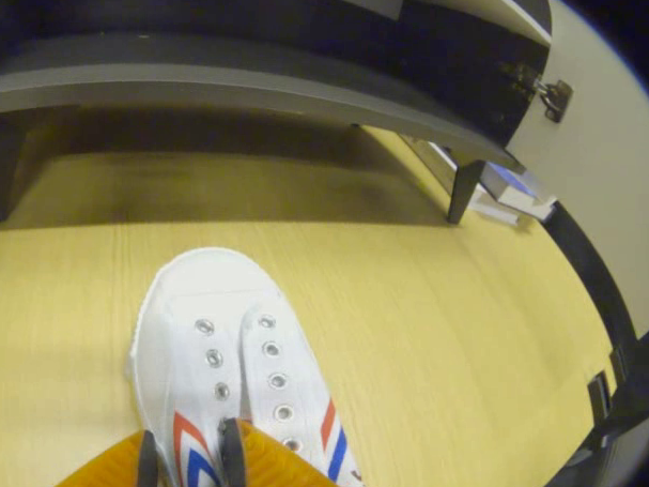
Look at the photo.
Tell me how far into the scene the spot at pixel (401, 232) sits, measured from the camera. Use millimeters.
316mm, roughly.
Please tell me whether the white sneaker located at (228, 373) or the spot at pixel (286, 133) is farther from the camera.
The spot at pixel (286, 133) is the farther one.
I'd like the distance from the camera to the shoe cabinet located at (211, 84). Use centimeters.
The camera is 14.2cm from the shoe cabinet located at (211, 84).
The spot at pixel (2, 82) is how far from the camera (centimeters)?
9.6cm.
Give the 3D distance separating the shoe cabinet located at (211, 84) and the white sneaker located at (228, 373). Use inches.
Just about 5.9in.
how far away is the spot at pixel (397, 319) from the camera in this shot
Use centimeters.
Around 23.5cm.
